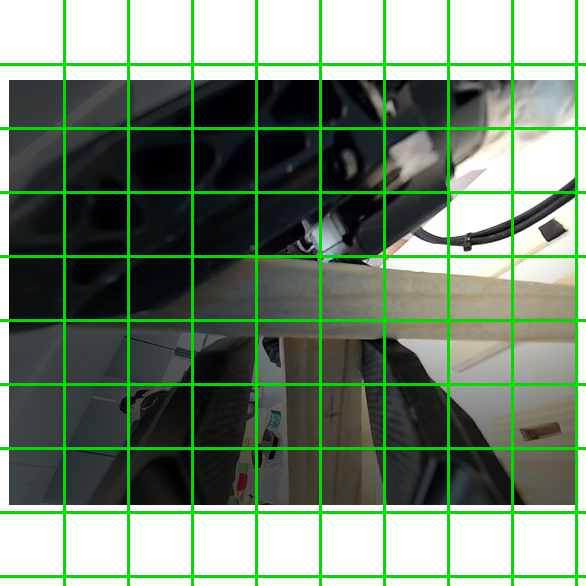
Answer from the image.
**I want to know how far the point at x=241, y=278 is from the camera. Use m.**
approx. 0.070 m

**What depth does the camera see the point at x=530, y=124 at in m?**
approx. 0.105 m

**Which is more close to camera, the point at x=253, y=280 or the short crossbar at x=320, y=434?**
the point at x=253, y=280

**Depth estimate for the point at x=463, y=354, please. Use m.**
approx. 0.375 m

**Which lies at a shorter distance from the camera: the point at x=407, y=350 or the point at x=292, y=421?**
the point at x=407, y=350

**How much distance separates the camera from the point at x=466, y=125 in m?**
approx. 0.089 m

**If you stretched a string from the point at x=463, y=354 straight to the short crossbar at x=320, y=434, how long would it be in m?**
approx. 0.350 m

